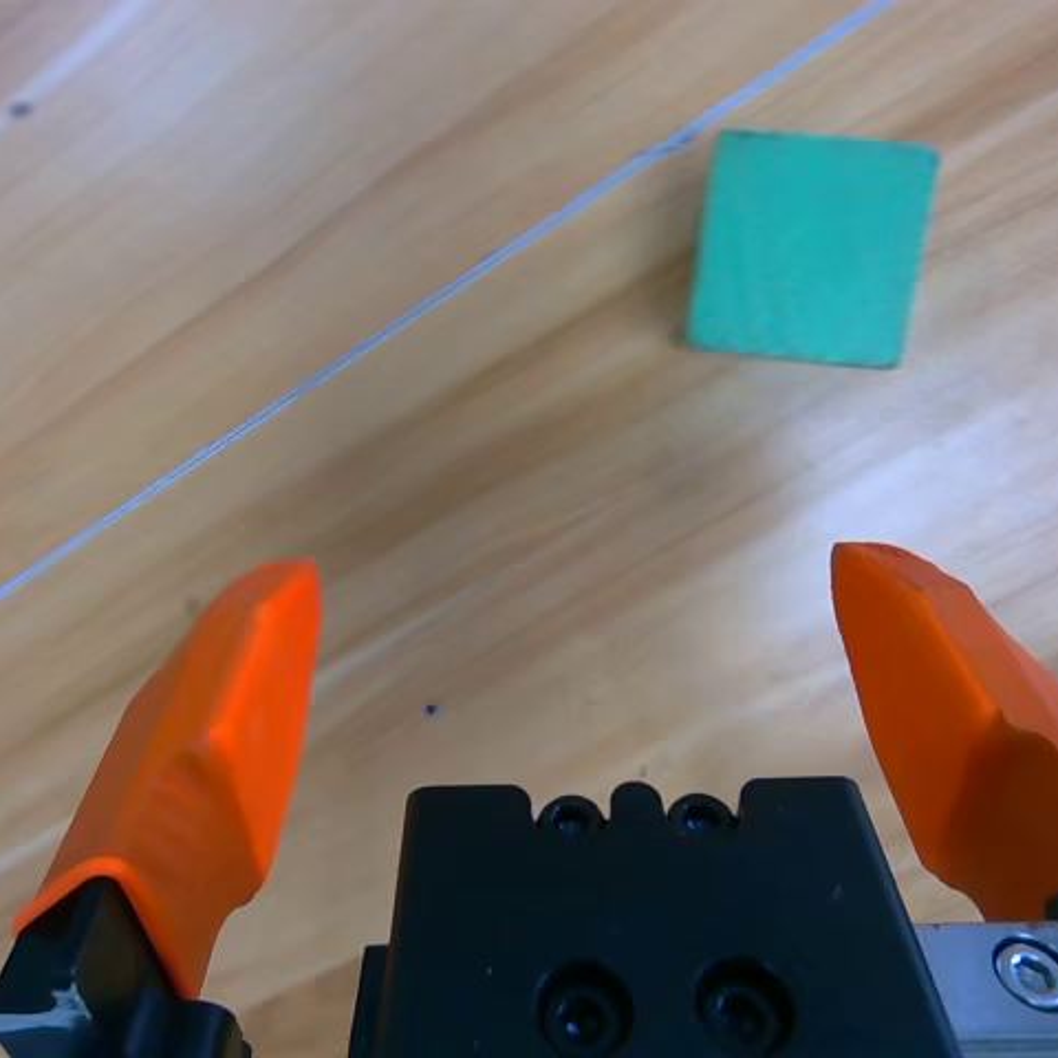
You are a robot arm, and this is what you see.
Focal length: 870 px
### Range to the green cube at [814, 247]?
Approximately 16.0 cm.

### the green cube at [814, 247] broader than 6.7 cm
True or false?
false

